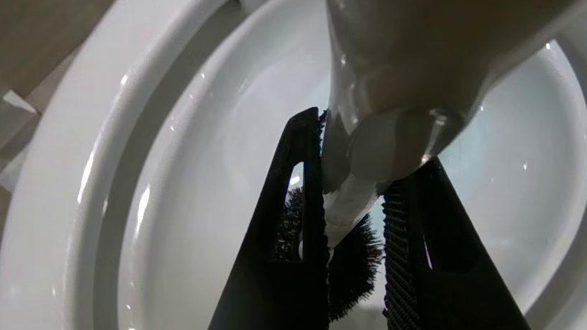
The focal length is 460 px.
the point at (279, 106) or the point at (34, 108) nearer to camera
Answer in a sentence.
Answer: The point at (279, 106) and the point at (34, 108) differ in depth, and the closer of them is the point at (279, 106).
Work out how far the point at (208, 26) is from the camera's viewpoint. Use cm. Answer in a sentence.
Answer: Relative to the camera, the point at (208, 26) sits at a depth of 31.5 cm.
How much distance separates the camera from the point at (484, 280)? Use cm. Answer in a sentence.
Answer: Along the camera's viewing axis, the point at (484, 280) is 7.8 cm out.
